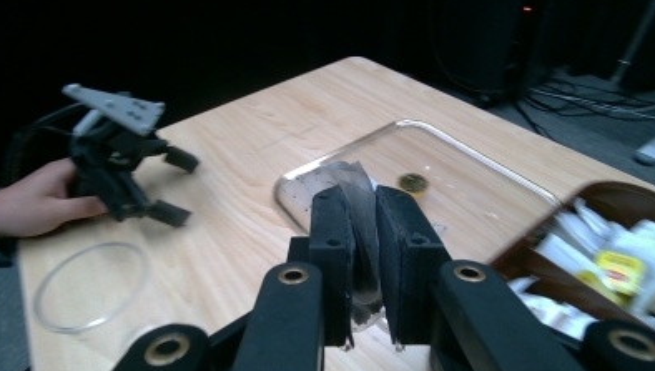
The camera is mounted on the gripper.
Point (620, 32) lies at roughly 6 ft from the camera.
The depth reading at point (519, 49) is 5 ft.
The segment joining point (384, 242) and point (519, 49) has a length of 6 ft.
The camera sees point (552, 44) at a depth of 5 ft.
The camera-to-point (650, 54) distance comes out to 6 ft.
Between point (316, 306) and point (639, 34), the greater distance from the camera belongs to point (639, 34).
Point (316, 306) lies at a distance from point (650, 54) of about 8 ft.
